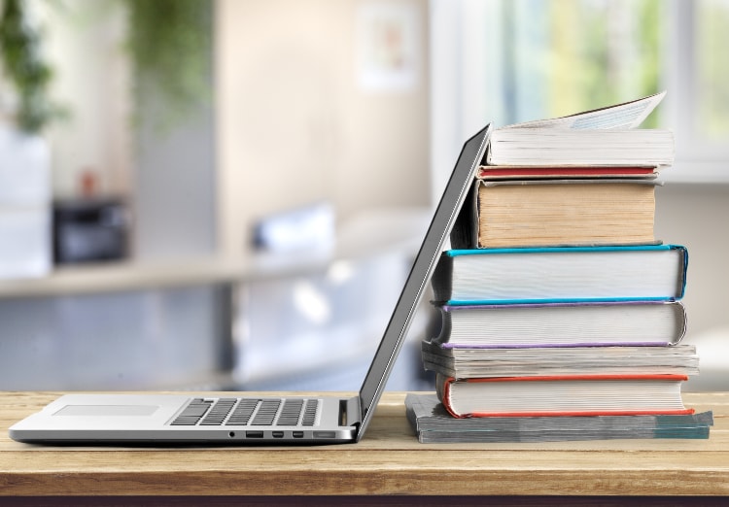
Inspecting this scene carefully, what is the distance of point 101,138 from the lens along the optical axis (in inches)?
260

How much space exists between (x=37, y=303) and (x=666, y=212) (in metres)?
2.12

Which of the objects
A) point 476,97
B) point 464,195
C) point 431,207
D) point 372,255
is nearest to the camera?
point 464,195

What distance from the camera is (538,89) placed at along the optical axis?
180 inches

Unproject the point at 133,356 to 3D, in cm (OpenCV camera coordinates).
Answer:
(-79, 35, 300)

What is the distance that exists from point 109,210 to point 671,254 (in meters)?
5.76

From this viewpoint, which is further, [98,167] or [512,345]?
[98,167]

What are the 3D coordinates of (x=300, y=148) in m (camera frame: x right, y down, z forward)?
(-0.46, -0.75, 6.28)

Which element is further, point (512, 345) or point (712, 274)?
point (712, 274)

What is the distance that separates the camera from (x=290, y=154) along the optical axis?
627 cm

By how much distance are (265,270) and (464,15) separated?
2416mm

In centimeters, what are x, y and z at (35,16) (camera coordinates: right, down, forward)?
(-216, -156, 577)

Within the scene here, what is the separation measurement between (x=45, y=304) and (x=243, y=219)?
11.3 ft

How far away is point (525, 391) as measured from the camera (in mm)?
727

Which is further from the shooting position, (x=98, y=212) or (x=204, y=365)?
(x=98, y=212)

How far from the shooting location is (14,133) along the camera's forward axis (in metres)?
5.70

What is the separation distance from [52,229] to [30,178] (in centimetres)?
41

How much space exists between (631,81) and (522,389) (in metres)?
3.67

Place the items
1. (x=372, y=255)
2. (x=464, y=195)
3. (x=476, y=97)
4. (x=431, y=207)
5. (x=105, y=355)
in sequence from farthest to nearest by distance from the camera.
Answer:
(x=431, y=207)
(x=476, y=97)
(x=372, y=255)
(x=105, y=355)
(x=464, y=195)

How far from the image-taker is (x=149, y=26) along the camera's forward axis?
6012 mm

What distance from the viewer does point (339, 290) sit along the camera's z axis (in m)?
3.52

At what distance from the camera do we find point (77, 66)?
6.39 metres

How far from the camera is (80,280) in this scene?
9.30 feet
